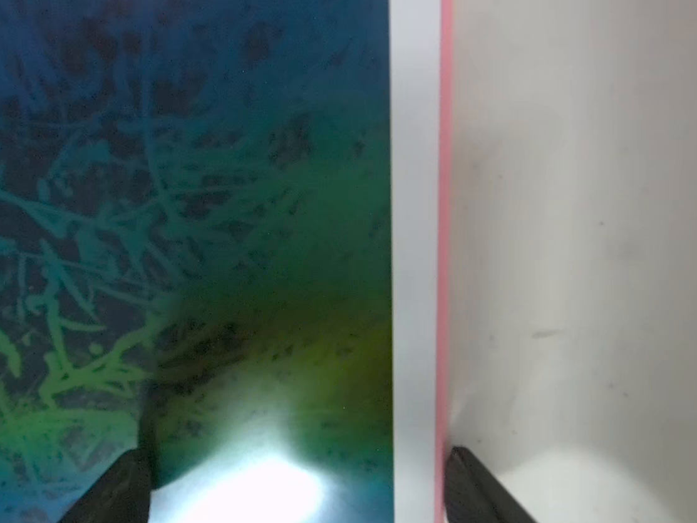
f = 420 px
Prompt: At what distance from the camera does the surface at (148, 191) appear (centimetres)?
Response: ~8.3 cm

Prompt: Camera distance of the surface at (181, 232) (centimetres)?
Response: ~8.6 cm

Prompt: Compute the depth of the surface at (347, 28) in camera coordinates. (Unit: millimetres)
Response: ~80 mm

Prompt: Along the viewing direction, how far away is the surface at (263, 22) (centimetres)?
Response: ~7.7 cm

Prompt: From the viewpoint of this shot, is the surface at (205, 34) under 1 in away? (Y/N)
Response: N

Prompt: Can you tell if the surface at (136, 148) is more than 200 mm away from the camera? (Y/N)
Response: N

